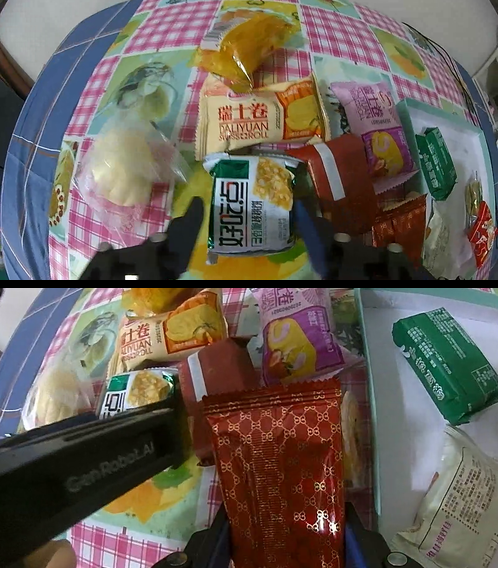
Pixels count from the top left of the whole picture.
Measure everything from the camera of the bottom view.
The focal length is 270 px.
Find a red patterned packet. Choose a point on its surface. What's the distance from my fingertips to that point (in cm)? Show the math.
Where the fingertips would meet: pixel (285, 511), depth ≈ 12.9 cm
Red patterned packet: pixel (285, 505), depth ≈ 10.3 cm
Ahead = object depth − fingertip depth = 10.3 − 12.9 = -2.6 cm
Right of the fingertips ≈ 0.0 cm
Down from the fingertips ≈ -1.0 cm
Total distance = √(ahead² + right² + down²) = √((-2.6)² + 0.0² + (-1.0)²) = 2.8 cm
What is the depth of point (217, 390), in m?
0.137
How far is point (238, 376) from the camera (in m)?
0.137
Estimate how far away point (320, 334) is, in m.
0.137
